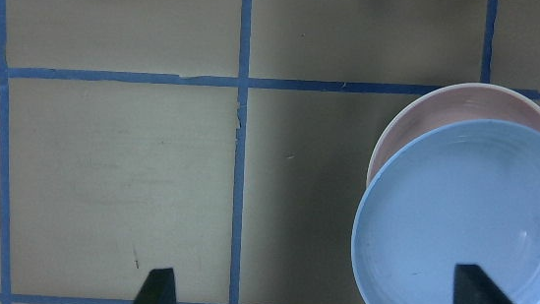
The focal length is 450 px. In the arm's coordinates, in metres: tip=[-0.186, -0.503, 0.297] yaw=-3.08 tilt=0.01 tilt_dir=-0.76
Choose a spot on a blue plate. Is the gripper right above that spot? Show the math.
Blue plate: at (484, 192)
Going straight down, the gripper lands at: (290, 138)
Gap right in the image ~ 0.175 m
Gap up in the image ~ -0.040 m
Image right, in the arm's axes = (cos(yaw), sin(yaw)) = (cos(-3.08), sin(-3.08)) = (-0.998, -0.062)
Image up, in the arm's axes = (-sin(yaw), cos(yaw)) = (0.062, -0.998)
Move = gap right * image right + gap up * image up = 0.175 * (-0.998, -0.062) + (-0.040) * (0.062, -0.998) = (-0.177, 0.029) m
Goal = tip + move = (-0.186, -0.503) + (-0.177, 0.029) = (-0.363, -0.474) m
Length of the move = sqrt((-0.177)**2 + 0.029**2) = 0.179 m
Lined up (within 0.02 m)? 0.179 >= 0.02, so no
